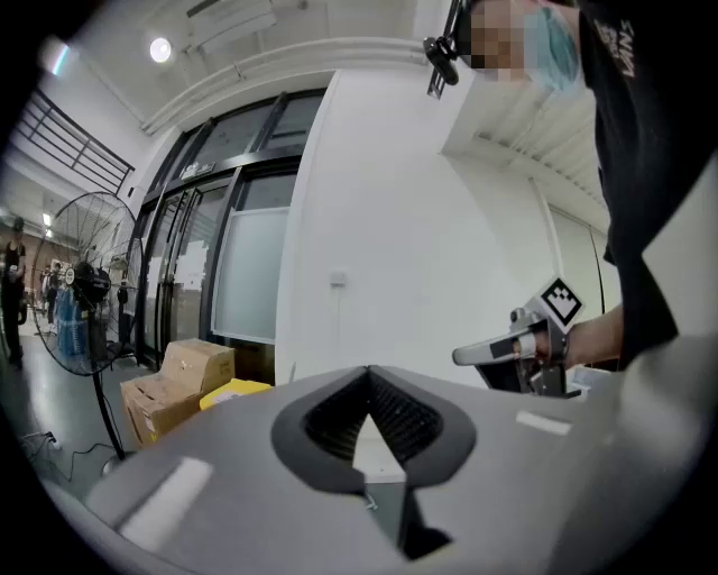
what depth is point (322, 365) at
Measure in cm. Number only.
94.0
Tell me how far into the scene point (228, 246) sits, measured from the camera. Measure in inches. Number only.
56.0
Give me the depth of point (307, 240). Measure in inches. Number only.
41.2
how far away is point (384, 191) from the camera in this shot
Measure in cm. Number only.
110.6
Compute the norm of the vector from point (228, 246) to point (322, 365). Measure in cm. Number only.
149.3
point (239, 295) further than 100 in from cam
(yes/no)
no
